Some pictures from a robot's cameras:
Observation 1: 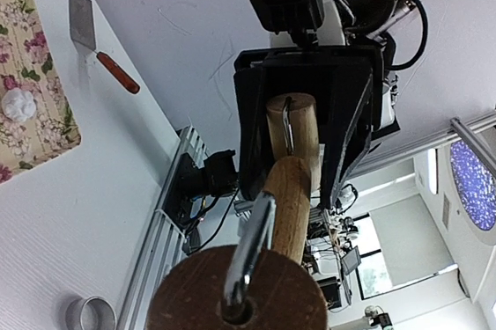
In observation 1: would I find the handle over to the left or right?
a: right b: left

b

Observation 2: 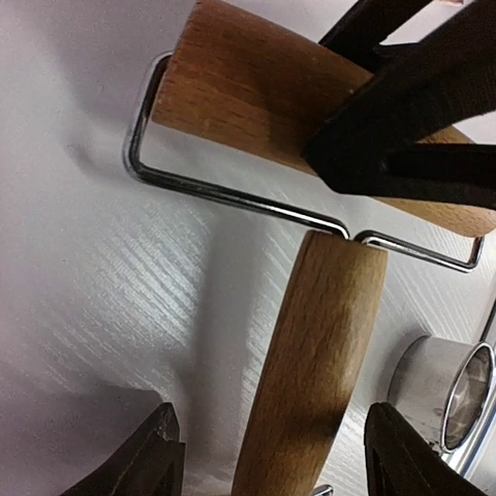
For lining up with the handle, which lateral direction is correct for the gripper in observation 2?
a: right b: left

a

